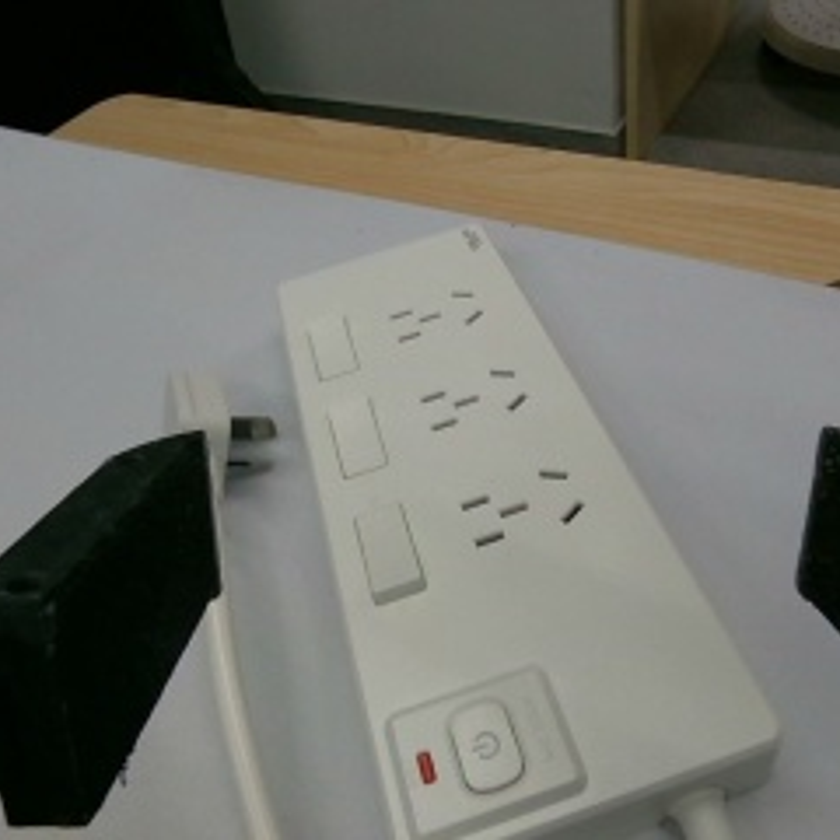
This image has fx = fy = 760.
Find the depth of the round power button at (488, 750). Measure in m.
approximately 0.164 m
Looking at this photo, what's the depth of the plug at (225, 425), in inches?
approximately 9.5 in
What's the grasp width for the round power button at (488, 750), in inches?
approximately 0.5 in
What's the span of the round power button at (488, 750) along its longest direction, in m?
approximately 0.018 m
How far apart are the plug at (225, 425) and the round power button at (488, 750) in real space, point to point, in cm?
approximately 13.0 cm
